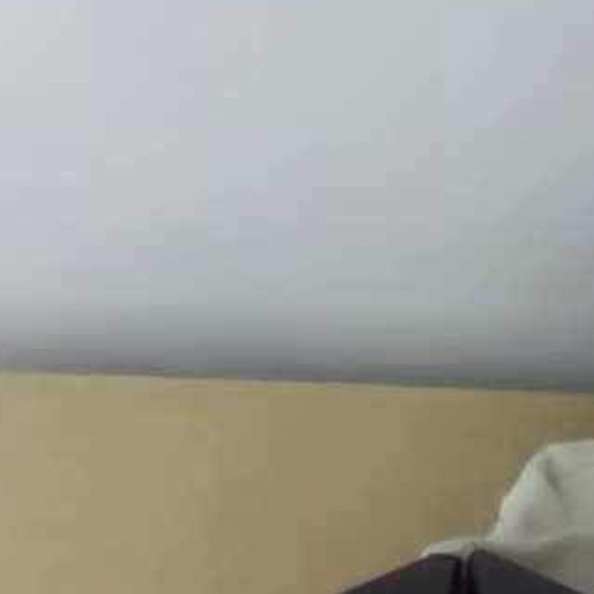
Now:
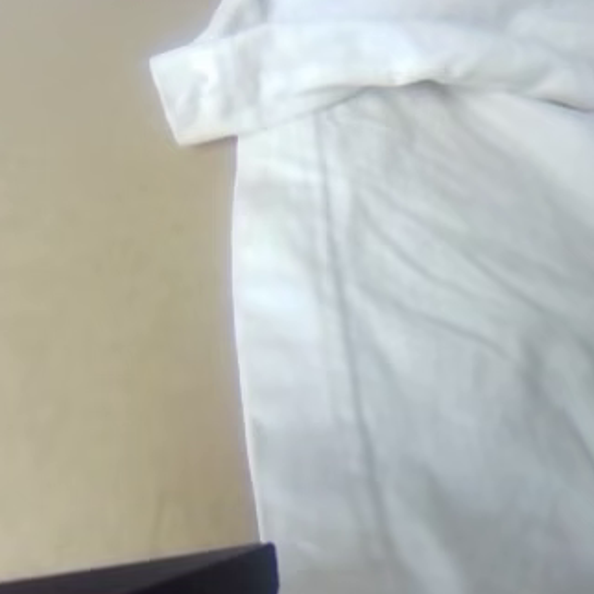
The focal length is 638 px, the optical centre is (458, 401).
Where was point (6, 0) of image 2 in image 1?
[104, 459]
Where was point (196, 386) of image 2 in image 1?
out of view
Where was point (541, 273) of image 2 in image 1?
out of view
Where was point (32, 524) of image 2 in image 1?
out of view
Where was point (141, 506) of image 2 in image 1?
out of view
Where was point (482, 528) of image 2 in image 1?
out of view
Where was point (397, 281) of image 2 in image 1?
out of view
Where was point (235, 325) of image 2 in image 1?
out of view
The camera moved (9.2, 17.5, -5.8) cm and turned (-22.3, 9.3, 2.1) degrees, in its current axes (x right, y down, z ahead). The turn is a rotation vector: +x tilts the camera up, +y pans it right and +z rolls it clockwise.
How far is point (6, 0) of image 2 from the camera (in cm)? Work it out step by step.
In image 1: (104, 459)
Lens distortion: too large to triangulate
Estimated depth ≈ 23.5 cm
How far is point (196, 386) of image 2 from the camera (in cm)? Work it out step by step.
In image 1: out of view, so can't triangulate
Estimated depth ≈ 16.1 cm
